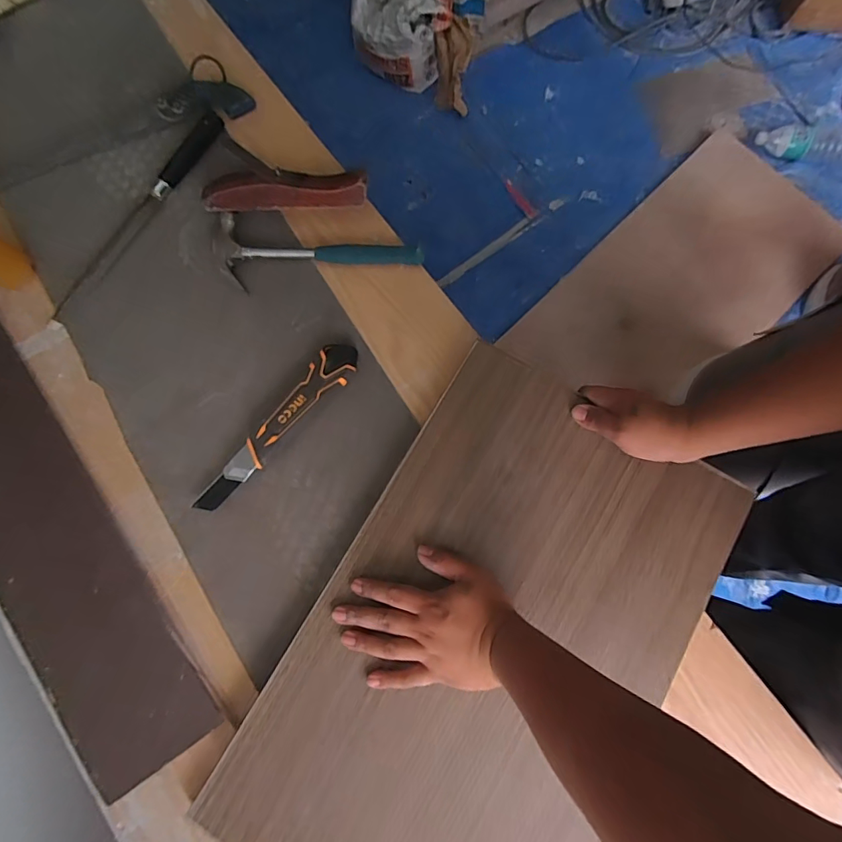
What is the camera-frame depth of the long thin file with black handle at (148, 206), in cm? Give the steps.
Edge pixels: (218, 116), (55, 320)
Actual size across the view: about 31.7 cm
Size in pixels = sqrt((218 - 55)^2 + (320 - 116)^2) = 261 px
Focal length: about 480 px
Distance from the camera = focal length * actual size / size in pixels = 480 * 31.7 / 261 = 58.3 cm
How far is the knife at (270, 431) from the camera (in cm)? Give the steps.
Edge pixels: (352, 345), (214, 510)
Actual size across the view: about 24.1 cm
Size in pixels = sqrt((352 - 214)^2 + (510 - 345)^2) = 215 px
Distance from the camera = focal length * actual size / size in pixels = 480 * 24.1 / 215 = 53.8 cm
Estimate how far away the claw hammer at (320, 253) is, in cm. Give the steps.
Edge pixels: (218, 229), (421, 265)
Actual size across the view: about 24.7 cm
Size in pixels = sqrt((421 - 218)^2 + (265 - 229)^2) = 206 px
Distance from the camera = focal length * actual size / size in pixels = 480 * 24.7 / 206 = 57.6 cm
